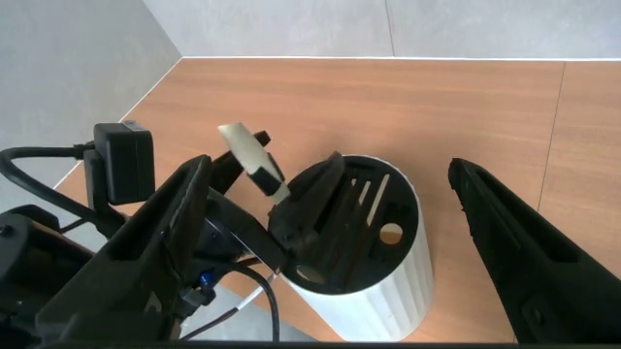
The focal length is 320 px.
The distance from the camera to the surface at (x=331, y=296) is 27 centimeters.
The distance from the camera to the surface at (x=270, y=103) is 82 centimeters.
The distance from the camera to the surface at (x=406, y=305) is 33 centimeters.
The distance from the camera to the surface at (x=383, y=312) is 30 centimeters.
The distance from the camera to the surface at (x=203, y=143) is 82 centimeters.
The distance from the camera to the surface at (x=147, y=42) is 101 centimeters.
